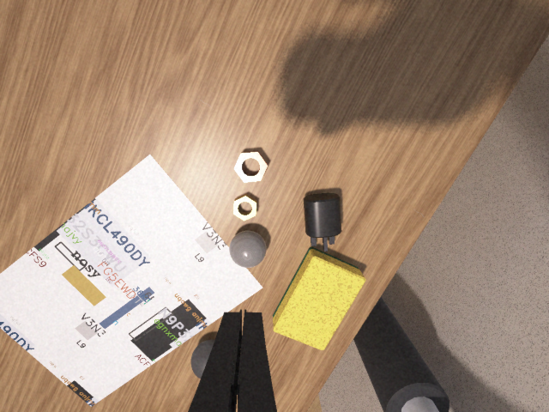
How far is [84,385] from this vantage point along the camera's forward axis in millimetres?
447

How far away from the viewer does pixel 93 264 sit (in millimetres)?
402

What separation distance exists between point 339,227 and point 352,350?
560mm

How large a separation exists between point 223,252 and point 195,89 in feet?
0.624

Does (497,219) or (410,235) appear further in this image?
(497,219)

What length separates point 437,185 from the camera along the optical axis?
39.4cm

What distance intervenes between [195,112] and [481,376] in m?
0.533

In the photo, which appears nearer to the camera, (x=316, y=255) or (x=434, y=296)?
(x=316, y=255)

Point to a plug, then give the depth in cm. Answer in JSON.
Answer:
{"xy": [322, 217], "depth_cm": 36.4}

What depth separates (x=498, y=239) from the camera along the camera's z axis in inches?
21.86

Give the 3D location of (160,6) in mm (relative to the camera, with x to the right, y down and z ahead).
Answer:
(-115, -201, 334)

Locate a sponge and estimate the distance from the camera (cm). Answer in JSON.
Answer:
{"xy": [317, 299], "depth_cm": 39.1}

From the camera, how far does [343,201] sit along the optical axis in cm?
39.5

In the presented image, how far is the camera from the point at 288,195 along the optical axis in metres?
0.390

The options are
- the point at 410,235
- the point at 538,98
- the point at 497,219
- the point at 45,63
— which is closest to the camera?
the point at 45,63

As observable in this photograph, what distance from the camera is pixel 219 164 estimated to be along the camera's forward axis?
0.377 metres

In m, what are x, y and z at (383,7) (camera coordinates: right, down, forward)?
(0.112, -0.205, 0.342)

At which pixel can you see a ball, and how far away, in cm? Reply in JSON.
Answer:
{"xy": [247, 249], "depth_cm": 36.1}

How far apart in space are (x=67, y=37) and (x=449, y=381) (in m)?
0.689

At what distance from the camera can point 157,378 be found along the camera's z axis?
44.9 centimetres

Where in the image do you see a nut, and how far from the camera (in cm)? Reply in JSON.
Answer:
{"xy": [244, 174], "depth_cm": 36.4}
